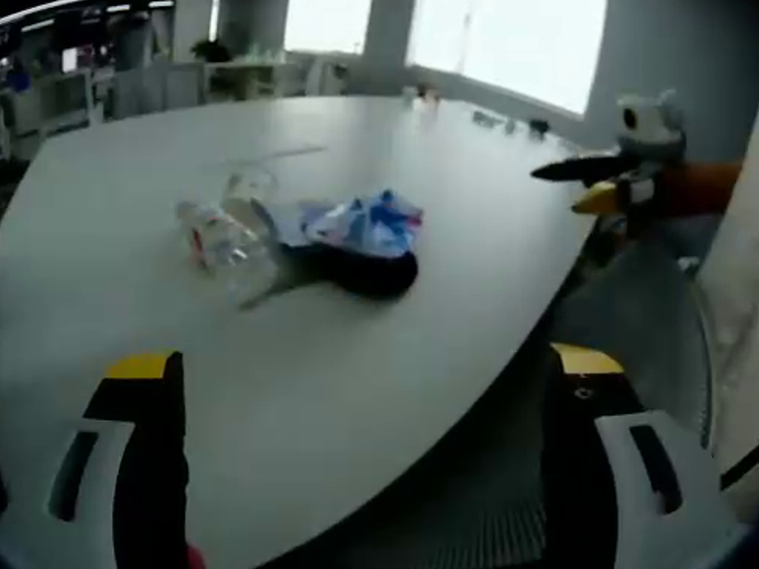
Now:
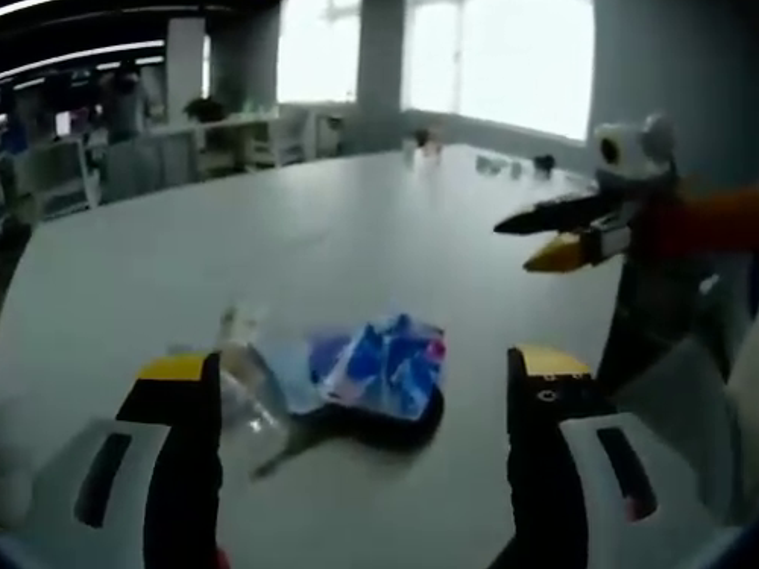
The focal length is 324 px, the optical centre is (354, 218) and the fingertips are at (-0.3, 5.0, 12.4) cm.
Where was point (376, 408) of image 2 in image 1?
[357, 248]
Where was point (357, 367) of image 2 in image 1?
[343, 220]
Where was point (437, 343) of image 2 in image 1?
[415, 218]
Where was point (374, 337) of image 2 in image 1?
[360, 206]
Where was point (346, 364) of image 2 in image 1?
[334, 218]
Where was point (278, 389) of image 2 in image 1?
[273, 226]
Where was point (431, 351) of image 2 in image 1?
[409, 222]
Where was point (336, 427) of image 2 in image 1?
[320, 271]
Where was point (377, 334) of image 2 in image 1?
[363, 204]
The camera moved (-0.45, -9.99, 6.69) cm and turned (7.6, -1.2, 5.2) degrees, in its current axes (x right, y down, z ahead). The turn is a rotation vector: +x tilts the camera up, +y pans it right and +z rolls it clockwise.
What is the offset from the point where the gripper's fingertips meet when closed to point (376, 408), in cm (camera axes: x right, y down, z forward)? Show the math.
Match in image 1: (357, 248)
Lens distortion: too large to triangulate
Estimated depth ≈ 25.2 cm
Right of the camera ≈ 2.0 cm
Down from the camera ≈ 16.9 cm
From the fingertips = (right, down, depth) − fingertips = (2.0, 16.9, 25.2) − (-0.3, 5.0, 12.4) = (2.3, 11.9, 12.8) cm
Would the fingertips close on that exact spot? no
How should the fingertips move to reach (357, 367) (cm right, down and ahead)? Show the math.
Match in image 1: (343, 220)
Lens distortion: too large to triangulate
Estimated depth ≈ 31.2 cm
Right of the camera ≈ 0.3 cm
Down from the camera ≈ 15.6 cm
From the fingertips = (right, down, depth) − fingertips = (0.3, 15.6, 31.2) − (-0.3, 5.0, 12.4) = (0.6, 10.6, 18.8) cm
Would the fingertips close on that exact spot? no
